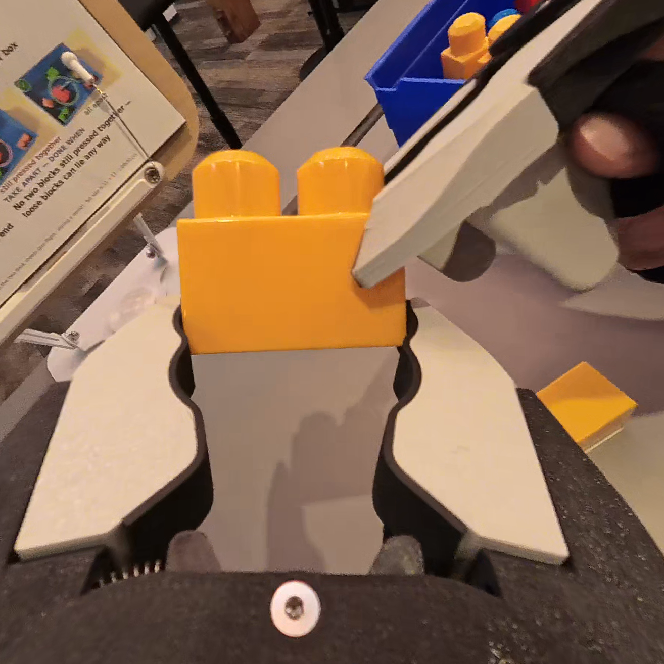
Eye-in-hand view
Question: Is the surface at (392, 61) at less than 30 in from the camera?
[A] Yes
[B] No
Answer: [A] Yes

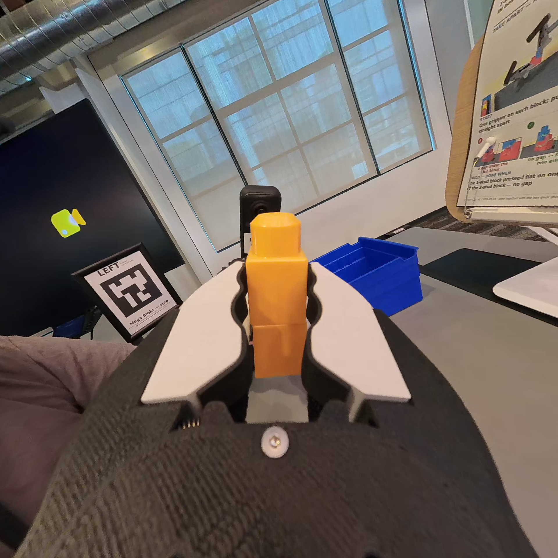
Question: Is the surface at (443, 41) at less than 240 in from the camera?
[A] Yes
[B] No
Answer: [A] Yes

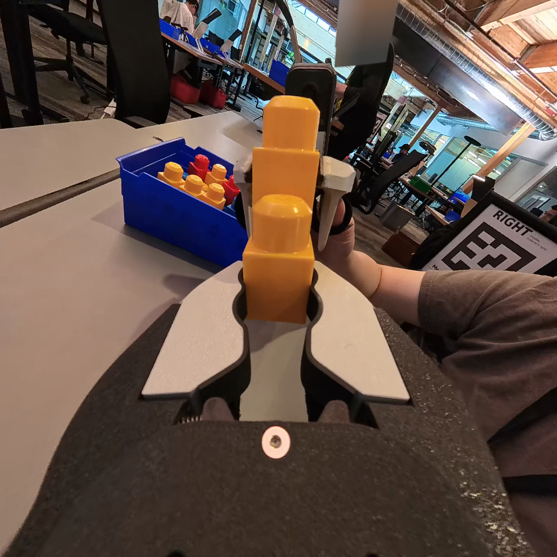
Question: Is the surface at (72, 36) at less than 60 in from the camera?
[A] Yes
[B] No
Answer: [B] No

